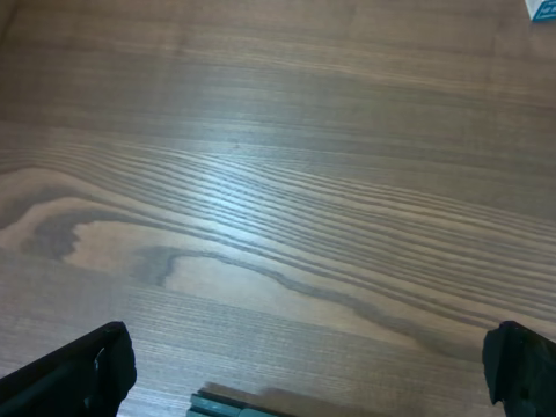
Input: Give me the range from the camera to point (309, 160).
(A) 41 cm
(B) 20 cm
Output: (A)
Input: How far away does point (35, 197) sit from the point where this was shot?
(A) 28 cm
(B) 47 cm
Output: (B)
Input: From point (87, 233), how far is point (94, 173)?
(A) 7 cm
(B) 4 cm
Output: (A)
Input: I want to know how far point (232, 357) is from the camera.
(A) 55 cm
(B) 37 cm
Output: (B)
